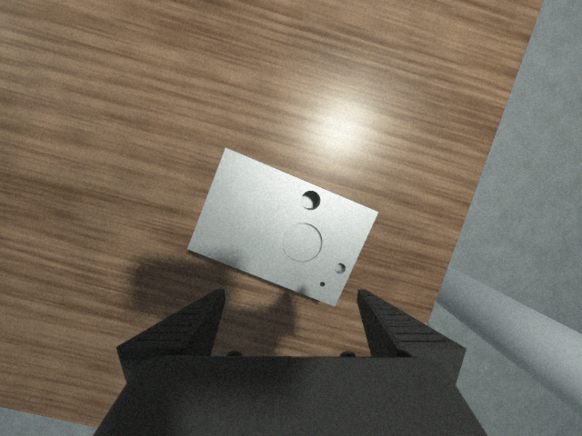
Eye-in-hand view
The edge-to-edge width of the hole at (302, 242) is 3 cm.
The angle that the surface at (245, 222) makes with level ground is 0°.
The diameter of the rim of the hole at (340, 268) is 1 cm.
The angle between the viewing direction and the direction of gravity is 7°.
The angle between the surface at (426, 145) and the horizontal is 0°.
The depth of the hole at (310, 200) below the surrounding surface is 2 cm.
